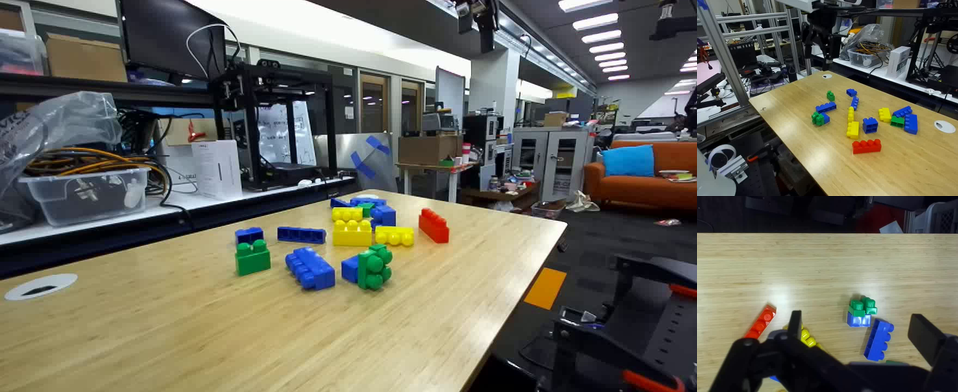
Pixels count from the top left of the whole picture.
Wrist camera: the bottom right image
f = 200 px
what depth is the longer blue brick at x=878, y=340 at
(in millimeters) 607 mm
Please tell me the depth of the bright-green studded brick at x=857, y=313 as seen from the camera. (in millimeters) 547 mm
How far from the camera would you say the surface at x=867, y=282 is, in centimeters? 60.2 cm
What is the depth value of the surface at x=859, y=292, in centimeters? 60.3 cm
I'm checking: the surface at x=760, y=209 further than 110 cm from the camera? yes
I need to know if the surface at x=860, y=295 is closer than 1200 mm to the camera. yes
